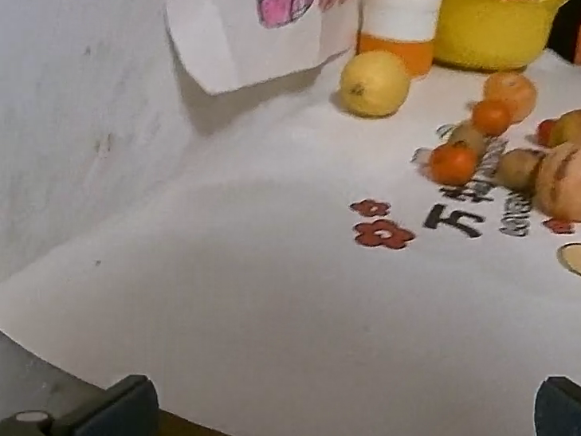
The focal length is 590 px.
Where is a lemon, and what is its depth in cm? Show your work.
Location: (374, 79)
Edges: (340, 80), (409, 87)
Apparent size = √((409 − 340)² + (87 − 80)²) = 69 px
True size ≈ 5.6 cm
Depth = focal length × true size / apparent size = 590 × 5.6 / 69 = 47.9 cm
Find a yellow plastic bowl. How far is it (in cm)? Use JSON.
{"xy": [484, 32], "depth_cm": 61.4}
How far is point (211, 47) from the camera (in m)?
0.340
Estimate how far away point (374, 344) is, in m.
0.225
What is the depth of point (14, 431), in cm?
9.0
